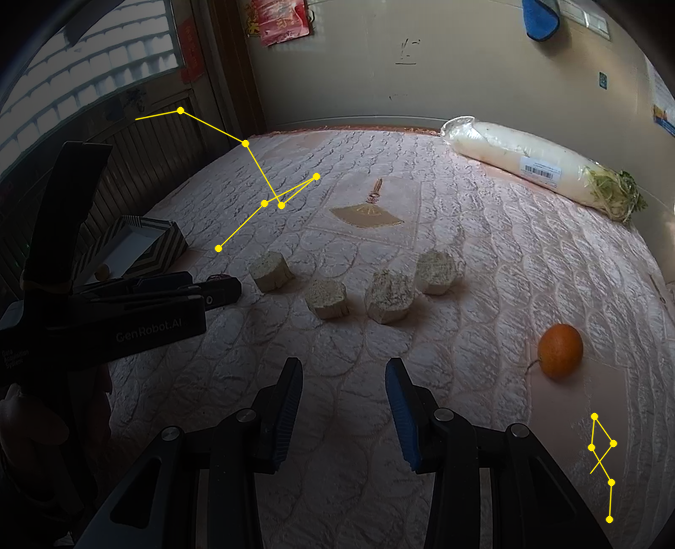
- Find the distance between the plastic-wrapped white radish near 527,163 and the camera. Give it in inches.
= 9.5
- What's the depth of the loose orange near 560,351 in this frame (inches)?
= 4.1
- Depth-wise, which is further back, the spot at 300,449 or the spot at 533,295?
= spot at 533,295
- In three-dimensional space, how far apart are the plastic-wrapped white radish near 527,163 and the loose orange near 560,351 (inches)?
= 11.0
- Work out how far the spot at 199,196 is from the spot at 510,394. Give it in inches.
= 18.1
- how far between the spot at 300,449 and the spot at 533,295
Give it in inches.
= 7.5
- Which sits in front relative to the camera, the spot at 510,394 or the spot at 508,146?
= spot at 510,394
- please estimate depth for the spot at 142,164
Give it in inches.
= 16.4
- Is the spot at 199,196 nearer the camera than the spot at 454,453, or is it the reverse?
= spot at 454,453
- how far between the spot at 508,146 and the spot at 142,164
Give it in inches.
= 28.2
